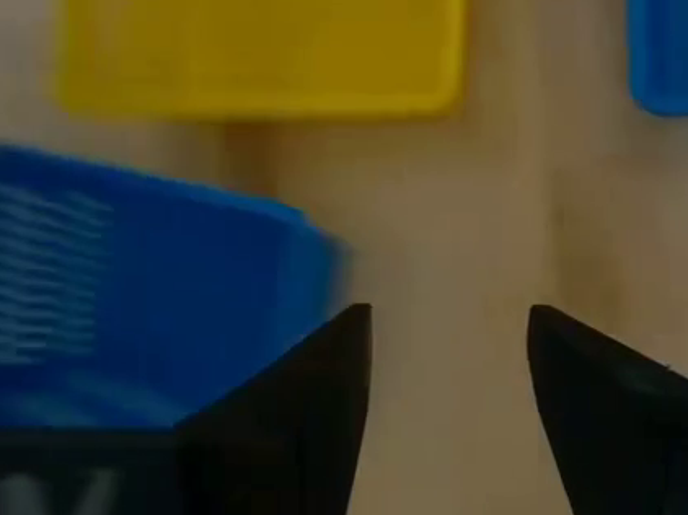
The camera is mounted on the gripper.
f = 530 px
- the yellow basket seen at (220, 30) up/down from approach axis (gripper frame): Up: 6.4 centimeters.
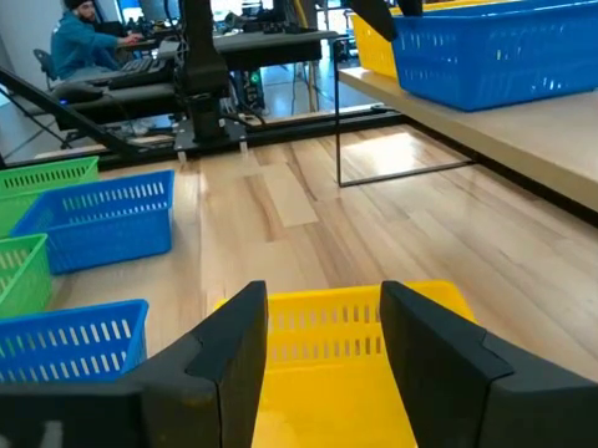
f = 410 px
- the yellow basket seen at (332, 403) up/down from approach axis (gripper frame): Down: 13.6 centimeters.
